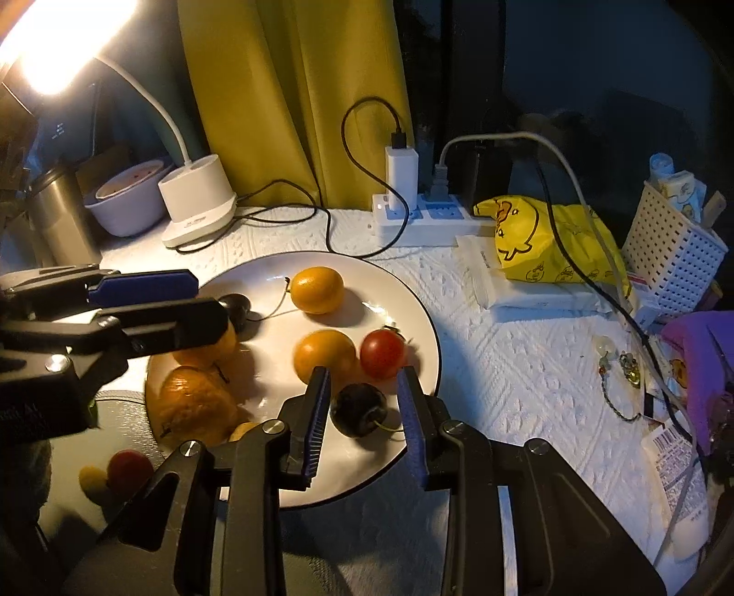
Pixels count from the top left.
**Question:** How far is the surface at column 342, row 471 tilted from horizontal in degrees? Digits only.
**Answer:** 47

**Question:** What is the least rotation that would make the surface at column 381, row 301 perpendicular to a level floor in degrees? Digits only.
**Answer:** 41

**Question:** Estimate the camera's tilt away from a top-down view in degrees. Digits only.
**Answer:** 46

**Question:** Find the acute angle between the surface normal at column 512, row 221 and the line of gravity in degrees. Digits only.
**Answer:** 55

